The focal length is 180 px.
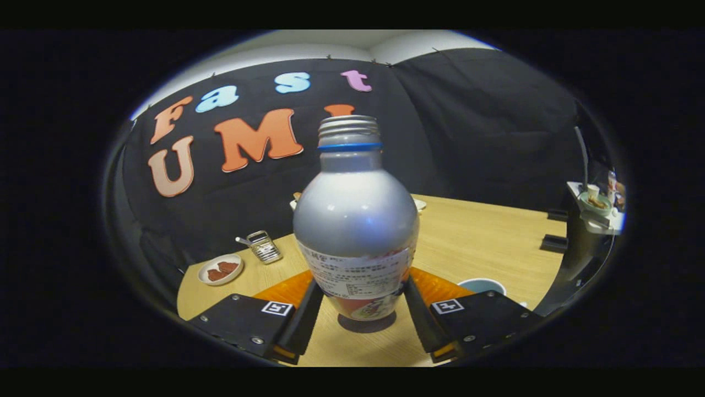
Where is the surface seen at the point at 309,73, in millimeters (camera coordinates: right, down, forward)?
(-201, -666, 564)

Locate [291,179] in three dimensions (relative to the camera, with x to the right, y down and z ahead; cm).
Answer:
(-24.3, -11.4, 64.2)

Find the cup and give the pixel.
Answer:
(482, 284)

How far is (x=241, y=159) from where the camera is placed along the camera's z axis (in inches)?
21.30

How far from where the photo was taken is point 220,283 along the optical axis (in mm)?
375

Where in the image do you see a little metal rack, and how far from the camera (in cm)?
[263, 246], 46.8 cm

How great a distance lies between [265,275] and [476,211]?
64.7 cm

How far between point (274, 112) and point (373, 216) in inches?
27.80

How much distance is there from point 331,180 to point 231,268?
1.938ft

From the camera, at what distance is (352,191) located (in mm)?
74

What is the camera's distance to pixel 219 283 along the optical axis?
1.227ft

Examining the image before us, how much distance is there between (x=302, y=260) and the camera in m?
0.46

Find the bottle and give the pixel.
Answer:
(355, 221)

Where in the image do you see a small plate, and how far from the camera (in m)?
(221, 269), 0.445 m

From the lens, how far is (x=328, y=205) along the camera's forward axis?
73 millimetres

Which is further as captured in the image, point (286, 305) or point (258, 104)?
point (258, 104)

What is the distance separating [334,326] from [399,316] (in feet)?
0.34

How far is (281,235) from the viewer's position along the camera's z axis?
26.20 inches

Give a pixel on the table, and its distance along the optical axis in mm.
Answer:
[484, 242], 323 mm

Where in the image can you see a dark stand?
(578, 242)

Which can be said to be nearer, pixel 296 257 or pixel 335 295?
pixel 335 295

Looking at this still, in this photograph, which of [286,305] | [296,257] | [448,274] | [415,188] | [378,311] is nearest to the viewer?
[286,305]

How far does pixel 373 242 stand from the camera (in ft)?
0.23
